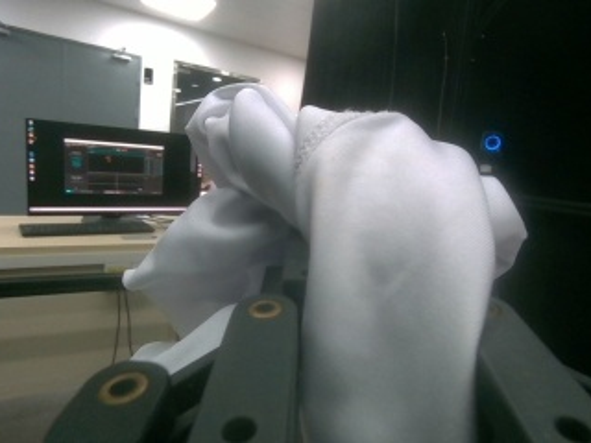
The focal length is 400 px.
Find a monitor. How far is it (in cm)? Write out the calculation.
Position in the image: (106, 170)
Endpoints: (110, 217), (113, 128)
Apparent size = sqrt((113 - 110)**2 + (217 - 128)**2) = 89 px
Physical size ~ 35.0 cm
Distance = focal length * physical size / apparent size = 400 * 35.0 / 89 = 157.3 cm
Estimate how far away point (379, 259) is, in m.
0.071
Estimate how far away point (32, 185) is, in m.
1.434
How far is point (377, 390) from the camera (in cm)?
6.8
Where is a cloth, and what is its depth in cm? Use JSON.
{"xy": [342, 178], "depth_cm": 7.8}
